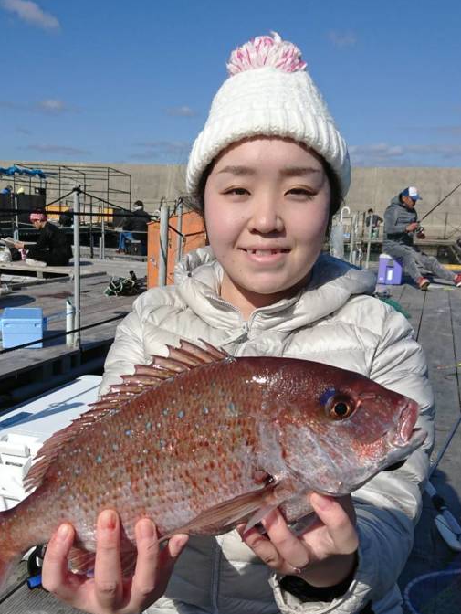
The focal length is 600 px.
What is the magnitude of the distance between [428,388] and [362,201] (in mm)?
34857

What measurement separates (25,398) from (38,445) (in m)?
3.22

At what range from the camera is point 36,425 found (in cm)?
353

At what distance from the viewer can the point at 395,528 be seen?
1808 millimetres

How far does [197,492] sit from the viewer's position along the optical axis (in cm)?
153

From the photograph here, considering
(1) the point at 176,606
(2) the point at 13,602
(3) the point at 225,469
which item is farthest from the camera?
(2) the point at 13,602

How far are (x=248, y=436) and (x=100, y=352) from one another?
6.73 metres

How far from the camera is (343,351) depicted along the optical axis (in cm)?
206

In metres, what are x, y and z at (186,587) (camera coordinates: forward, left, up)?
(1.88, 0.14, -0.91)

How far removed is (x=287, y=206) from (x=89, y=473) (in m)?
1.05

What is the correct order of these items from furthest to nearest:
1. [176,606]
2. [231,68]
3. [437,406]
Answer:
1. [437,406]
2. [231,68]
3. [176,606]

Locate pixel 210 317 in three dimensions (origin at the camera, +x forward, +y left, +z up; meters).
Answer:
(2.20, 0.08, -0.04)

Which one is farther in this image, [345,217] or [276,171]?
[345,217]

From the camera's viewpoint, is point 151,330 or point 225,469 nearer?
point 225,469

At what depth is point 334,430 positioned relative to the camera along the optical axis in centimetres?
152

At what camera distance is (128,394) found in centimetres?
178

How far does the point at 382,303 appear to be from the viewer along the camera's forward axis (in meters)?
2.23

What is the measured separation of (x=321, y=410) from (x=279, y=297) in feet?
2.48

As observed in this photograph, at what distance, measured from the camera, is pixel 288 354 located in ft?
6.86

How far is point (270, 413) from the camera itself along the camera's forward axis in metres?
1.57

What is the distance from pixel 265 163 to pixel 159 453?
101 centimetres

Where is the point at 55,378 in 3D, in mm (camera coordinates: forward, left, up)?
(6792, 2032, -831)
